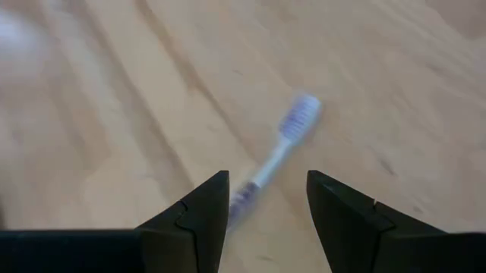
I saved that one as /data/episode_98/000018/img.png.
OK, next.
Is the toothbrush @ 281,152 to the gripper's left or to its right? Right
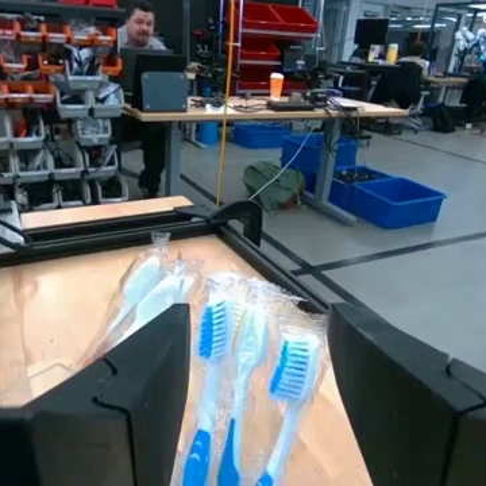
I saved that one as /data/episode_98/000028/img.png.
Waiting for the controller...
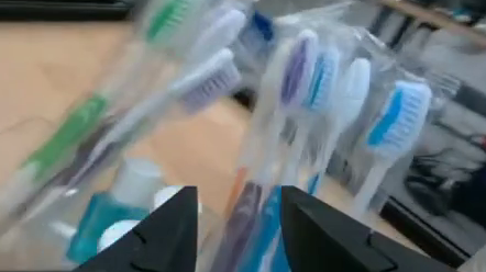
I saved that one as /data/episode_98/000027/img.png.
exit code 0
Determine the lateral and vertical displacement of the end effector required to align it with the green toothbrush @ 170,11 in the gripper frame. Left 2.7 centimeters, up 5.3 centimeters
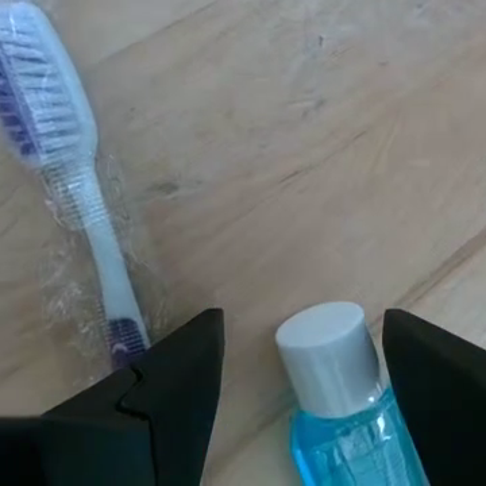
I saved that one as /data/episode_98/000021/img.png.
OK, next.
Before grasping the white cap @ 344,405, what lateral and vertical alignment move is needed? Right 0.9 centimeters, down 1.1 centimeters
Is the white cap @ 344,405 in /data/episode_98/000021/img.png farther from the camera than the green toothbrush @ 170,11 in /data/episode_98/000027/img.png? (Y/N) N
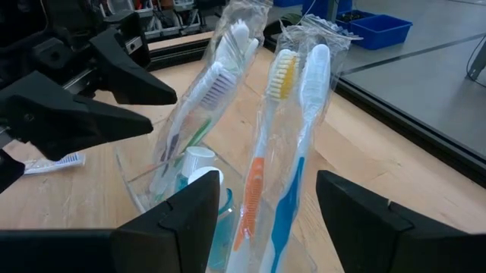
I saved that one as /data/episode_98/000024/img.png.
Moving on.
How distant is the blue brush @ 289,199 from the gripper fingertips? 3.2 centimeters
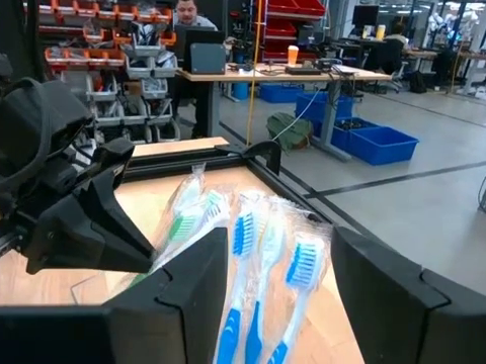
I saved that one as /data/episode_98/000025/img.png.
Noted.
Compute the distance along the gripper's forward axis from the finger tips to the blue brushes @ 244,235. 7.6 centimeters
